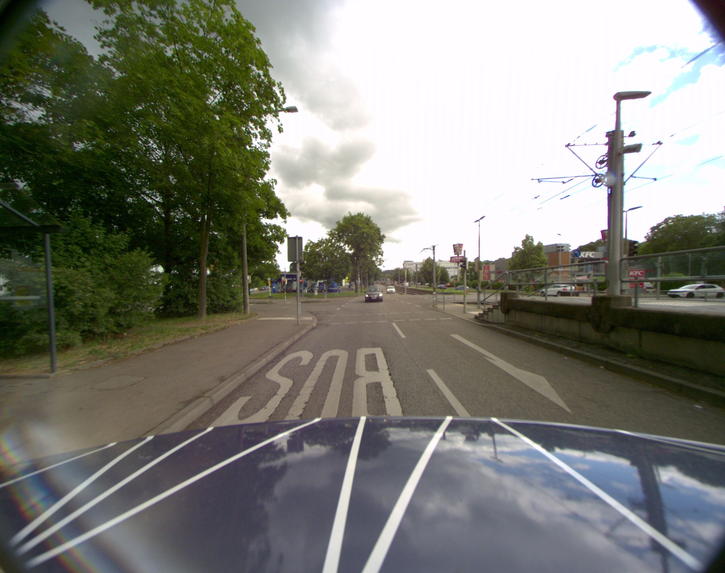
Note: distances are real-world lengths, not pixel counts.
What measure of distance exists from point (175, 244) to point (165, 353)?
30.0 ft

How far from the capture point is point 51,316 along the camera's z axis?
16.4ft

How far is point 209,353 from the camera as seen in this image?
6282mm

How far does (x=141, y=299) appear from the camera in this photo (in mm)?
6769

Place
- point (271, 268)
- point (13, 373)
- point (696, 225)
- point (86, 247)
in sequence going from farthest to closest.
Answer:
1. point (696, 225)
2. point (271, 268)
3. point (86, 247)
4. point (13, 373)

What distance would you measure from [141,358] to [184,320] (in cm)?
665

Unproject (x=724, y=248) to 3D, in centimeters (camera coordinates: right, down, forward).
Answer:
(5366, -603, 3786)

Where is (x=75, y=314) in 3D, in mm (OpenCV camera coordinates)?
(-5704, 491, 5039)

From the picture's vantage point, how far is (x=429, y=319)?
39.1 feet

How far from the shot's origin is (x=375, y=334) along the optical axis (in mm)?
8910

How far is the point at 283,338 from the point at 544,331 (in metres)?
7.44

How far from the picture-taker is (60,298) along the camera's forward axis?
5211 millimetres

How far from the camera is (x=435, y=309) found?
1557 cm

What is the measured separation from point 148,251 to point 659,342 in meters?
18.1

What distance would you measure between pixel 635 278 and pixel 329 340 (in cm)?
4360

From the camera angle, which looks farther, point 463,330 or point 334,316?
point 334,316

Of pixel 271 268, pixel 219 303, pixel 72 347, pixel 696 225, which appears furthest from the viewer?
pixel 696 225

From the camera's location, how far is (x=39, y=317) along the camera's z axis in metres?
4.90

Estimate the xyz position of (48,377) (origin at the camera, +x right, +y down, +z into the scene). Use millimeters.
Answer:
(-5115, 1417, 4126)

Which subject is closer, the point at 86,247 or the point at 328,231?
the point at 86,247

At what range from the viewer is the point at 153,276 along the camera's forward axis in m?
6.75

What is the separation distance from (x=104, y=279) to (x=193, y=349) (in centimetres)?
352

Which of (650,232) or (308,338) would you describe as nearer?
(308,338)
